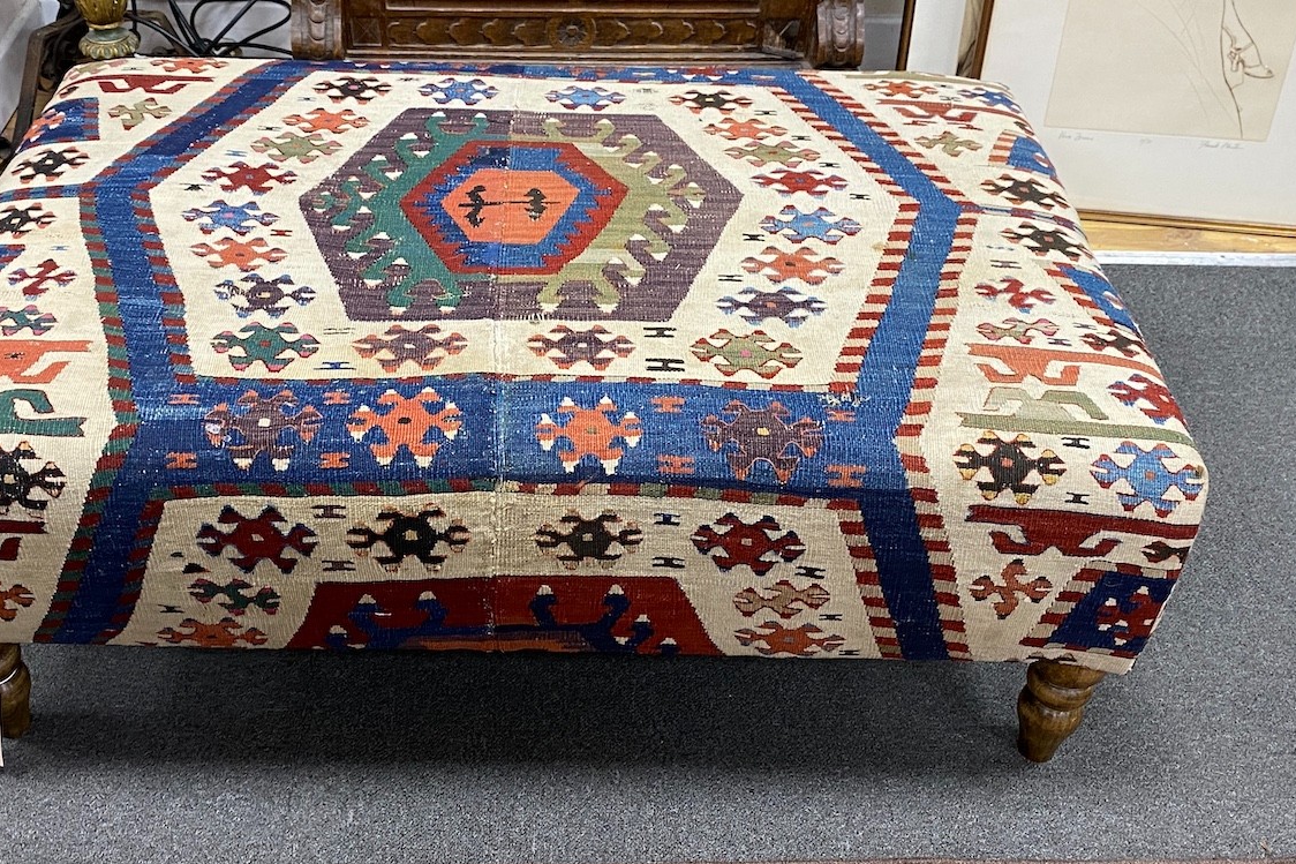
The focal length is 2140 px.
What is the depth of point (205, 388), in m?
1.866
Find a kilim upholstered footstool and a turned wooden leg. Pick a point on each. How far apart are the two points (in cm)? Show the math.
Kilim upholstered footstool: at (521, 377), depth ≈ 188.4 cm
Turned wooden leg: at (1052, 706), depth ≈ 199.4 cm
Offset in the image plane ≈ 57.9 cm
Depth offset = 199.4 - 188.4 = 11.0 cm
Distance = sqrt(offset in the image plane^2 + depth offset^2) = sqrt(57.9^2 + 11.0^2) = 58.9 cm
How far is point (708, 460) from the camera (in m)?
1.834
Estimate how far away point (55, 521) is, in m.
1.832
